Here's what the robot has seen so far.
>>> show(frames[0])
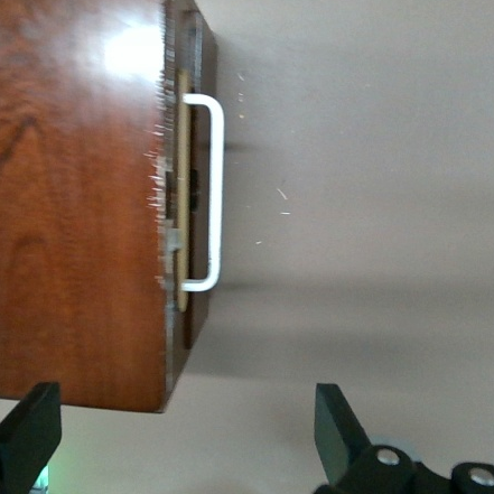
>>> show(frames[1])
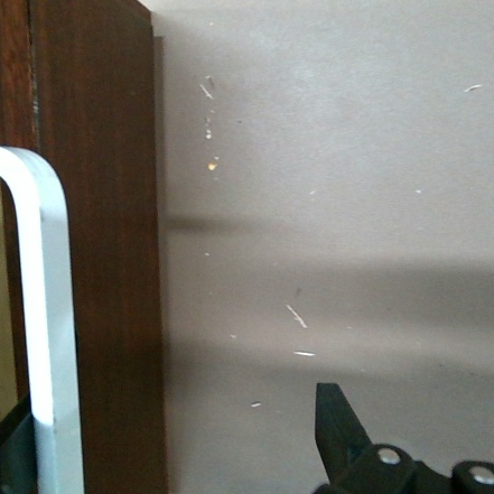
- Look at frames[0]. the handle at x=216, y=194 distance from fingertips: 219 mm
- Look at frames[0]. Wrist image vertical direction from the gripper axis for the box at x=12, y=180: up
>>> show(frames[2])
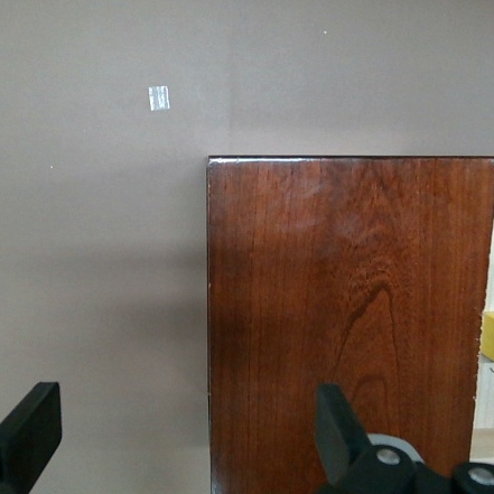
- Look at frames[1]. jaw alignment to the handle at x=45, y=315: left: 37 mm, up: 42 mm
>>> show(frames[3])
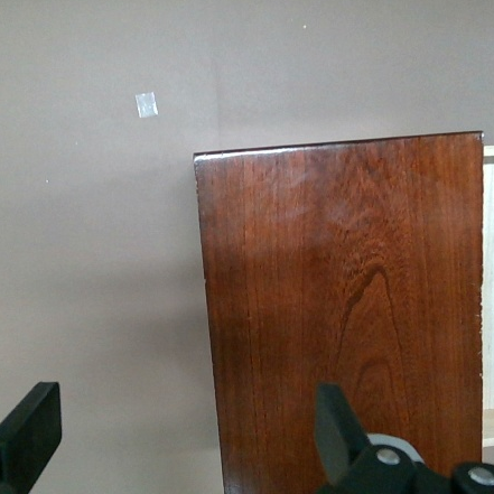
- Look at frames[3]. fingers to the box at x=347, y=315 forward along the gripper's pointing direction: 231 mm
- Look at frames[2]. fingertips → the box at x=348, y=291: 261 mm
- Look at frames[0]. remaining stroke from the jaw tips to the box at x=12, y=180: 170 mm
